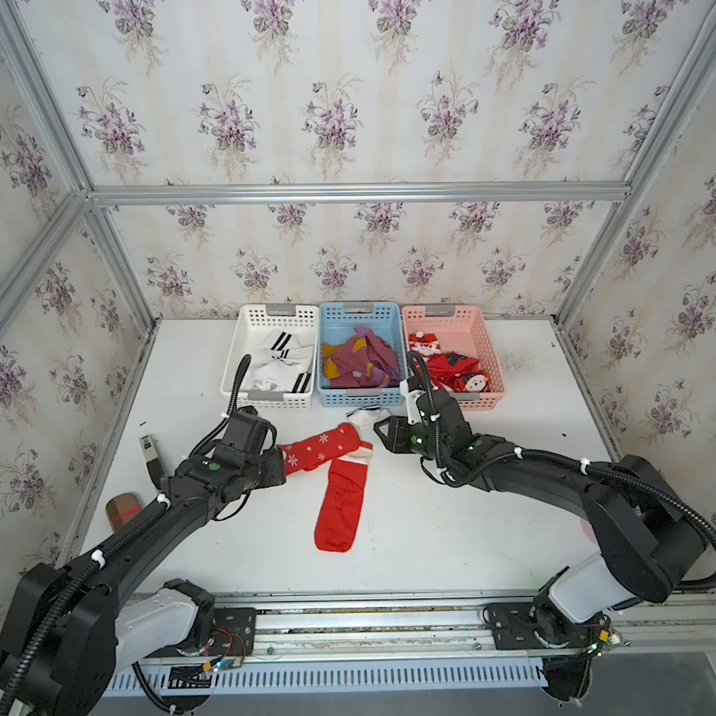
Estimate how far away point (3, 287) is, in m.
0.723
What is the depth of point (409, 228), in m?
1.068
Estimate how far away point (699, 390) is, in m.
0.833
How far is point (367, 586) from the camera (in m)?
0.793
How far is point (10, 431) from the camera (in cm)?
75.9
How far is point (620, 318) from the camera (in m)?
1.040
